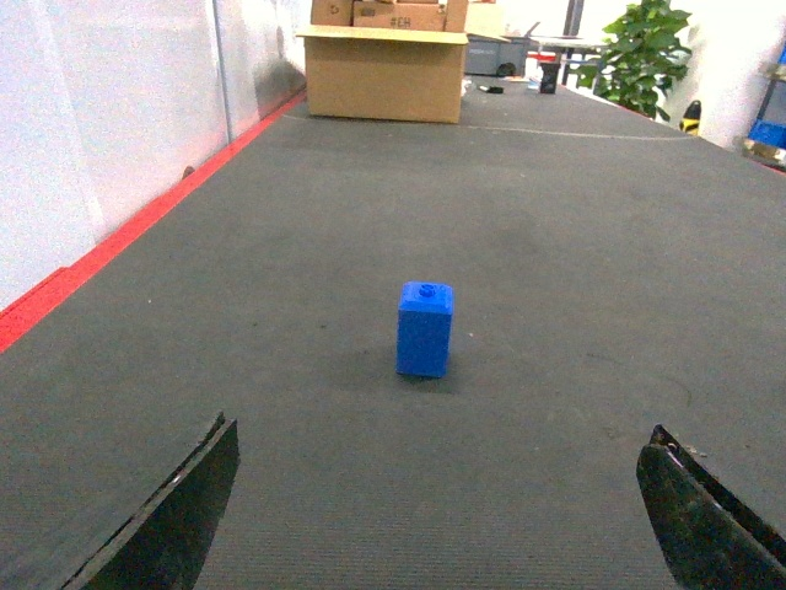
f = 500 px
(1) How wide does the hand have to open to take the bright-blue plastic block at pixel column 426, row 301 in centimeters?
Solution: 4.4 centimeters
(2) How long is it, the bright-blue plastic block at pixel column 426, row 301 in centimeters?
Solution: 8.4 centimeters
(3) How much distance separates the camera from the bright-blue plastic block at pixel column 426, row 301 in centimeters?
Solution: 41.9 centimeters
